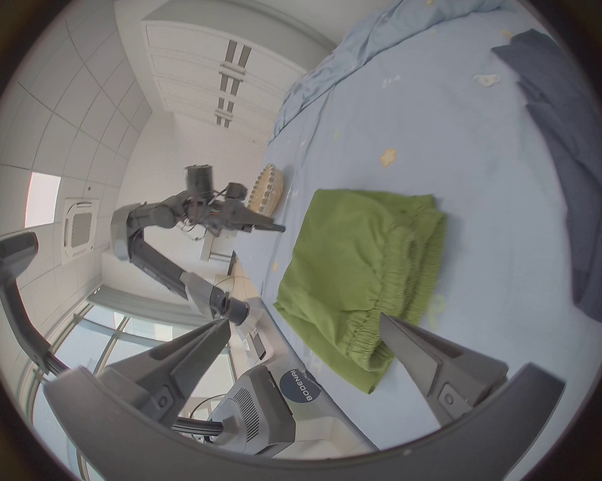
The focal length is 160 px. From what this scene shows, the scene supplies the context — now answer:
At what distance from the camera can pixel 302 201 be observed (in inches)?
18.13

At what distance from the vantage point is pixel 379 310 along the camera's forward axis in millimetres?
166

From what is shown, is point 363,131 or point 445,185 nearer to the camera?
point 445,185

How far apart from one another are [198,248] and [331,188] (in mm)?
3520

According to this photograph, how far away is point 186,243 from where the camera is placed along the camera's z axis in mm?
2937

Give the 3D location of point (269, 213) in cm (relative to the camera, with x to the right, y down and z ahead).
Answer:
(-11.6, -10.3, 59.9)

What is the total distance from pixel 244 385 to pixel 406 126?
56.2 cm

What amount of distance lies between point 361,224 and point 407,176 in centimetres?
10.7

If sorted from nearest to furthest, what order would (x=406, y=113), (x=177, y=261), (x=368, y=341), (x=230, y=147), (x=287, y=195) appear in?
1. (x=368, y=341)
2. (x=406, y=113)
3. (x=287, y=195)
4. (x=230, y=147)
5. (x=177, y=261)

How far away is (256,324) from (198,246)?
3.292 metres

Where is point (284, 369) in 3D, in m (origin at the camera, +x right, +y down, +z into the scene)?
(-0.031, 0.262, 0.276)

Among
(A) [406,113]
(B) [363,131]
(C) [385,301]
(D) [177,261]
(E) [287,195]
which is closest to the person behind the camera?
(C) [385,301]

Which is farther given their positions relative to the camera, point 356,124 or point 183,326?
point 183,326

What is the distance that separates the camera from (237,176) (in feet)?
8.371

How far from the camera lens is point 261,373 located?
0.850ft

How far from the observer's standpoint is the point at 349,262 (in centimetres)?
22.7

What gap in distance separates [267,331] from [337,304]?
29.7cm

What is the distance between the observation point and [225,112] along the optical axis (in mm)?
1587

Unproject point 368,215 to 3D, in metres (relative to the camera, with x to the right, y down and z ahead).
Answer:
(0.088, -0.033, 0.197)

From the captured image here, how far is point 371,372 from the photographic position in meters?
0.165

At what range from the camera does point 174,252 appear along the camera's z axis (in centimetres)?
285.4

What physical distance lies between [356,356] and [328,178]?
359mm

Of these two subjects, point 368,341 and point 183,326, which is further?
point 183,326
